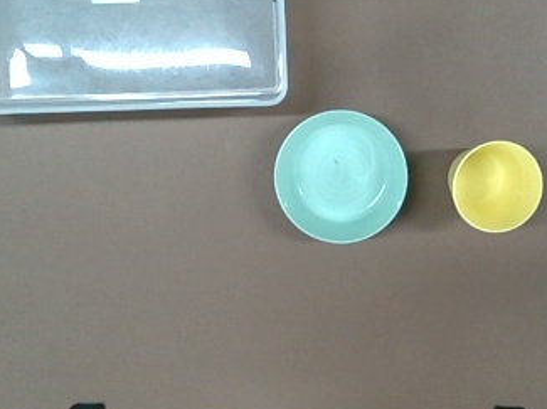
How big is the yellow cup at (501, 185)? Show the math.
True size ≈ 8.1 cm
Opposite edges: (453, 201), (541, 172)
Size in the image = √((541 - 453)² + (201 - 172)²) = 93 px
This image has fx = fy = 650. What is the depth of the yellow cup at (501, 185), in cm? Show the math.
Distance = focal length × true size / size in the image = 650 × 8.1 / 93 = 56.6 cm
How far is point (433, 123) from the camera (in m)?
0.62
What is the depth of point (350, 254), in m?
0.64
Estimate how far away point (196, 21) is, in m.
0.61
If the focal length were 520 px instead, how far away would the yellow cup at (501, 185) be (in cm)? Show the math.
Distance = focal length × true size / size in the image = 520 × 8.1 / 93 = 45.3 cm
